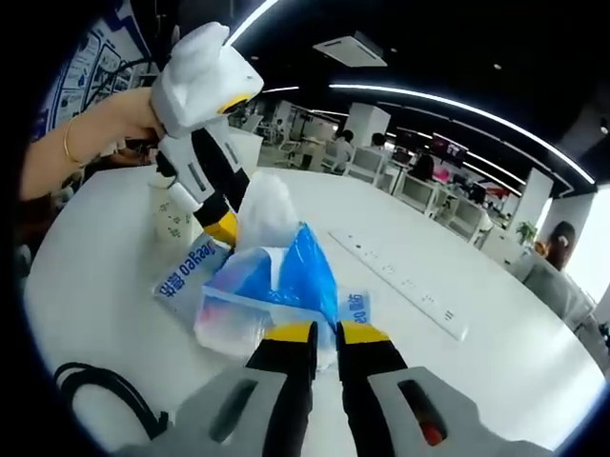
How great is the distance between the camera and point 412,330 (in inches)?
8.32

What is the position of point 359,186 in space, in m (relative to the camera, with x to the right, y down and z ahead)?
(0.174, -0.212, 0.905)

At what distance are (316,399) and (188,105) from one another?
24.3 centimetres

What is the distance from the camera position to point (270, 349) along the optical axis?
2.91 inches

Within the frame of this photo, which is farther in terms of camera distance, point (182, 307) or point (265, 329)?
point (182, 307)

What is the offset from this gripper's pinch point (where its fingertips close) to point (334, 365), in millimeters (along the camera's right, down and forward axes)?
(-1, 63, 24)

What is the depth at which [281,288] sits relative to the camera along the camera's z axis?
0.405 ft

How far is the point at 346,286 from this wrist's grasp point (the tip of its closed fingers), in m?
0.136

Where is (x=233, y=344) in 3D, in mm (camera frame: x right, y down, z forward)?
(-60, 75, 110)

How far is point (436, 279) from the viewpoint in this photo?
340 millimetres

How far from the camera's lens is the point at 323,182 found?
0.750 m

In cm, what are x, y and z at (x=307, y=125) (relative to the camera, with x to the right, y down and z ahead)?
(-37.8, -272.0, 460.6)

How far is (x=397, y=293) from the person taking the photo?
0.272 m

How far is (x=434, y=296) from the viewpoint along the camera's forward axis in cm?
28.7

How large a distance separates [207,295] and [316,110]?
580.0cm

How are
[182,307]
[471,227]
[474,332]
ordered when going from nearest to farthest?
1. [182,307]
2. [474,332]
3. [471,227]

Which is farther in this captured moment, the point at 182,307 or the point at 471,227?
the point at 471,227

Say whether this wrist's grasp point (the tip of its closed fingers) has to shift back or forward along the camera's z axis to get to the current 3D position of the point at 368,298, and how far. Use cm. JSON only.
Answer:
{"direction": "forward", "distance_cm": 8.4}

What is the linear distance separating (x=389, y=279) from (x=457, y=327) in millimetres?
141

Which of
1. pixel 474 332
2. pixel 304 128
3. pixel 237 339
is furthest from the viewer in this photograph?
pixel 304 128

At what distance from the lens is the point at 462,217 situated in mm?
2353

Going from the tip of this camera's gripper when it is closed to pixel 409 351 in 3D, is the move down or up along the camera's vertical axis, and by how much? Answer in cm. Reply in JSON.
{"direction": "down", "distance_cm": 7.9}

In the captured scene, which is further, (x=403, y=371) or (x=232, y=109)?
(x=232, y=109)

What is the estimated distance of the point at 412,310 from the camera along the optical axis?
24.4 centimetres

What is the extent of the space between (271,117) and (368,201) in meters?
4.940

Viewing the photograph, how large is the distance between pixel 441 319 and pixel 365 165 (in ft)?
9.329

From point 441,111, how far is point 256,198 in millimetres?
5154
